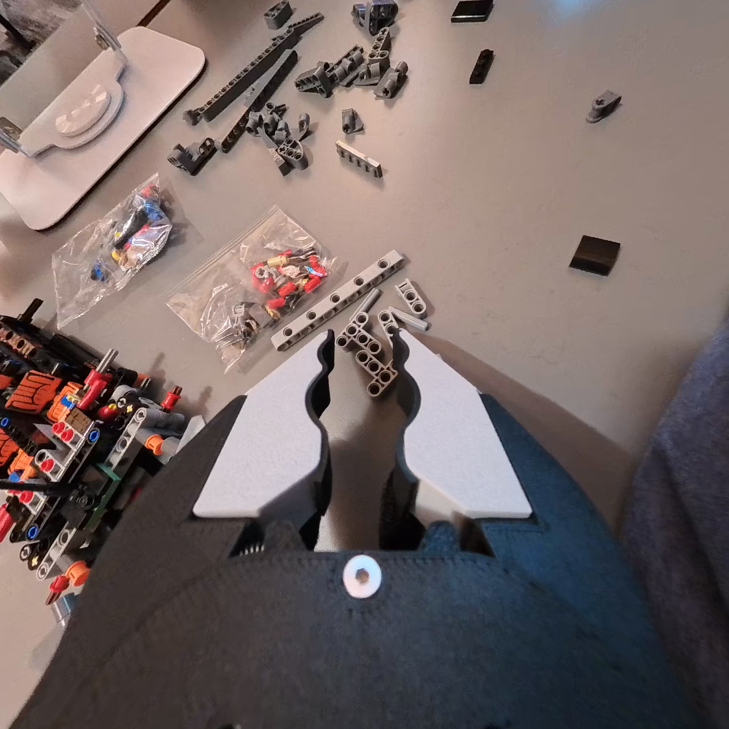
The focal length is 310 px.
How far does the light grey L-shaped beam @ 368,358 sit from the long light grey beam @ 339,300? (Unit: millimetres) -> 43 mm
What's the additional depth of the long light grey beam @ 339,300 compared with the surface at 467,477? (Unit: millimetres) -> 105 mm
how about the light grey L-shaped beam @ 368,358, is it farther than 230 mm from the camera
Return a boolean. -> false
